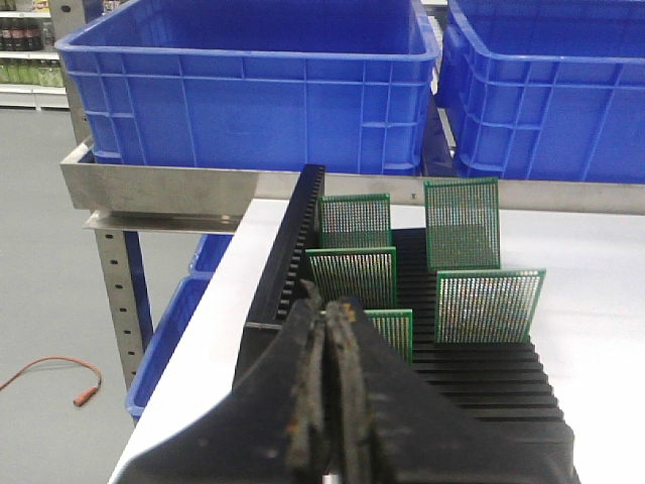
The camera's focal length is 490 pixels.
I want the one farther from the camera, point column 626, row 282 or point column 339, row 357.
point column 626, row 282
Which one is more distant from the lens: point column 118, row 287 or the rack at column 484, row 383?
point column 118, row 287
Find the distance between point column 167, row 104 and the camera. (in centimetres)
57.2
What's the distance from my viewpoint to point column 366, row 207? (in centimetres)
40.7
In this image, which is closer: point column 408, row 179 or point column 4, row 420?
point column 408, row 179
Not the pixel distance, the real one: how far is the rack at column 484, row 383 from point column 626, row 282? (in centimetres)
24.8
